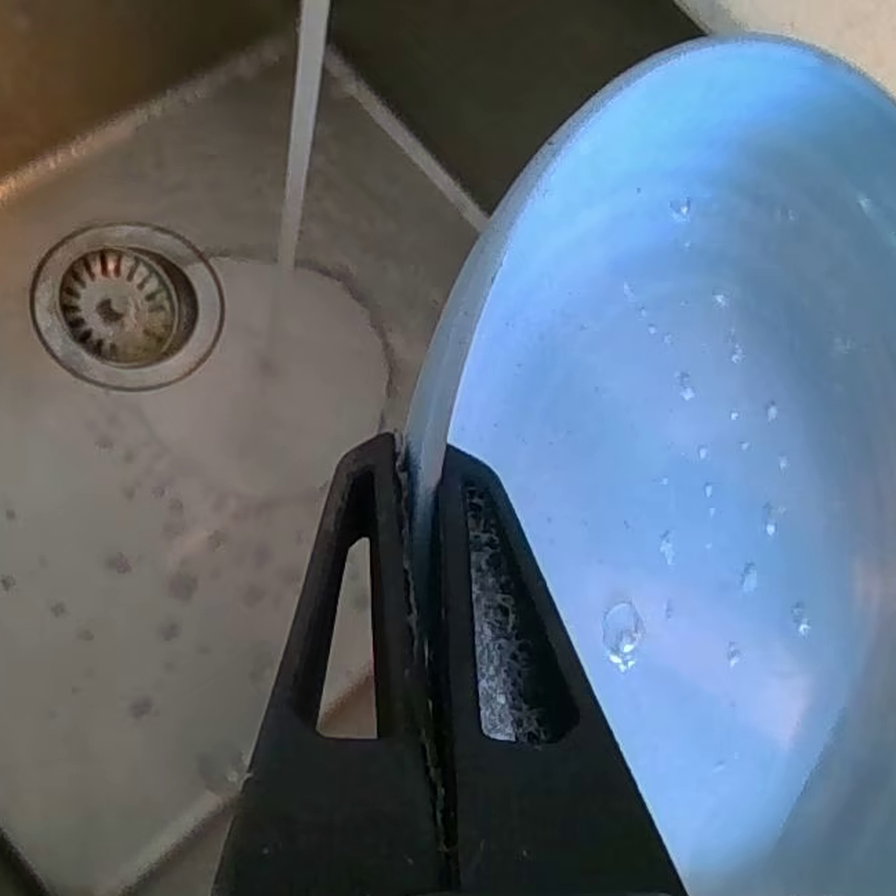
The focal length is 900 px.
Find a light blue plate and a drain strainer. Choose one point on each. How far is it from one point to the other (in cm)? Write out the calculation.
Light blue plate: pixel (729, 381), depth ≈ 19.6 cm
Drain strainer: pixel (127, 294), depth ≈ 60.3 cm
Gap in the image plane ≈ 24.5 cm
Depth gap = 60.3 − 19.6 = 40.7 cm
Straight-line distance = √(gap in the image plane² + depth gap²) = √(24.5² + 40.7²) = 47.5 cm
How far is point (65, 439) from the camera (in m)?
0.561
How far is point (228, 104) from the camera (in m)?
0.663
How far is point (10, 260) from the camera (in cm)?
59.0
